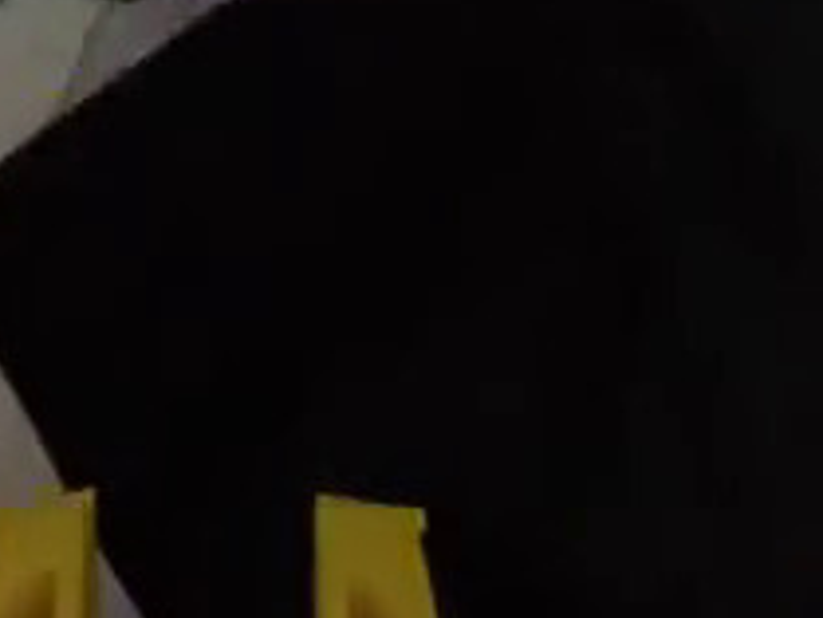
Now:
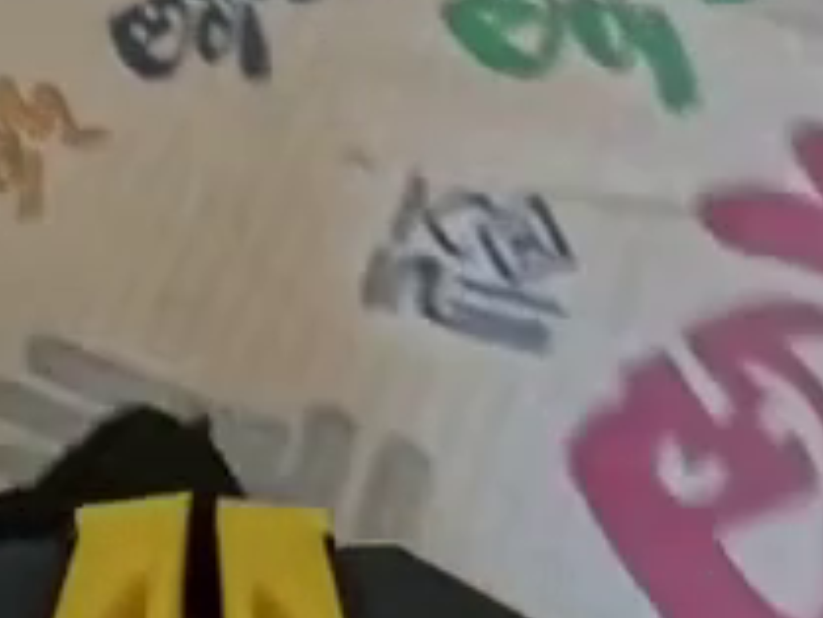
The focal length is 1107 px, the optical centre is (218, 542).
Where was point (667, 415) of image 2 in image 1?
out of view
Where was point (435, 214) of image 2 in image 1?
out of view
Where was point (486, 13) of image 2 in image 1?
out of view
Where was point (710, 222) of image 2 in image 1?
out of view
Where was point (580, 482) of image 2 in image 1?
out of view
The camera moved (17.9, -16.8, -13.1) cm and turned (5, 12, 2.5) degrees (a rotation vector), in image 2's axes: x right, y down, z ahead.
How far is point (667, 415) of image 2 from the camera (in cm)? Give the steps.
Same point in image 1: out of view, so can't triangulate
Depth ≈ 31.6 cm
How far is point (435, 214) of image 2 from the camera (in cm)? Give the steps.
Same point in image 1: out of view, so can't triangulate
Depth ≈ 35.0 cm
